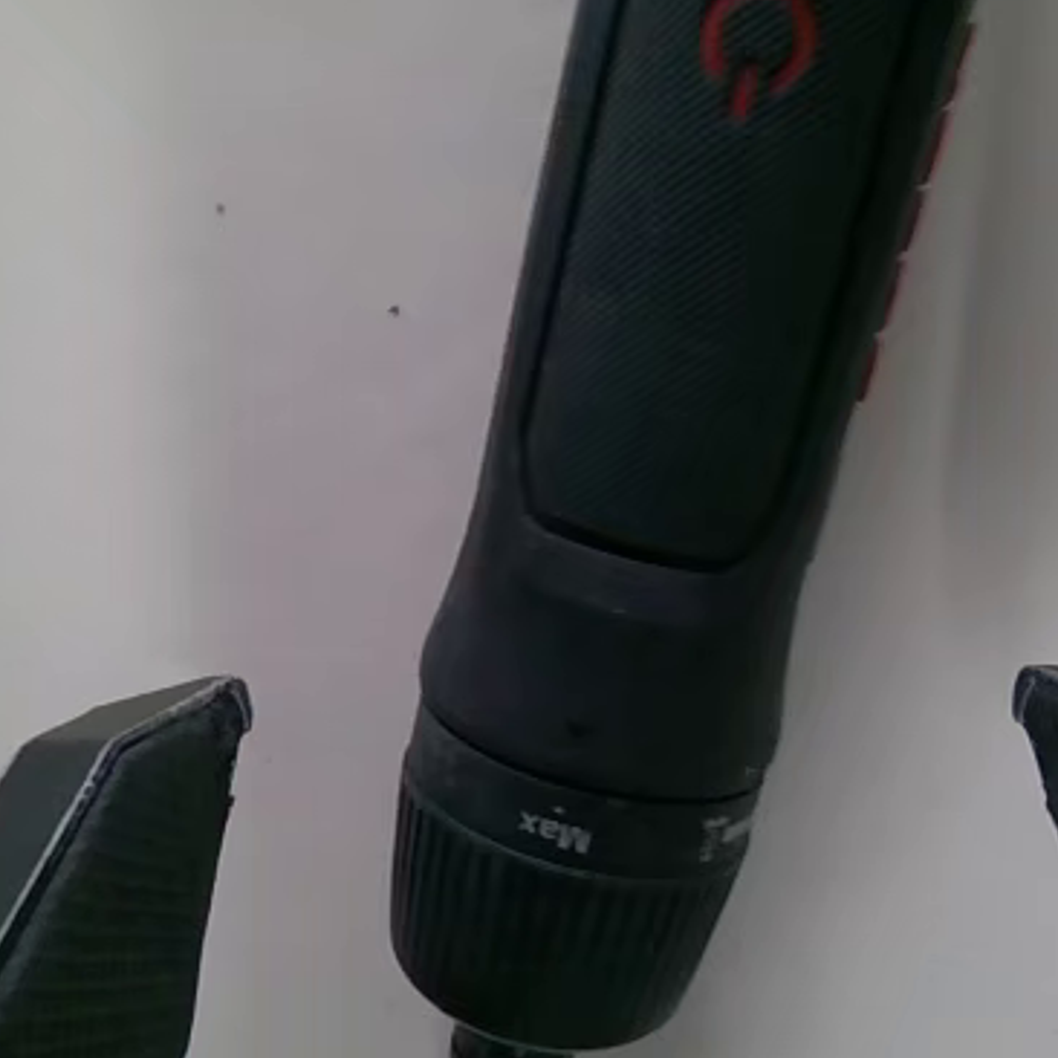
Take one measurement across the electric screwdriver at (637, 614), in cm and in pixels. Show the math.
Physical span ≈ 3.3 cm
Endpoints: (456, 571), (787, 651)
Span in pixels = √((787 - 456)² + (651 - 571)²) = 341 px
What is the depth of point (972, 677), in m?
0.123
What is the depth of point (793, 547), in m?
0.104
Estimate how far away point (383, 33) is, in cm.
11.9
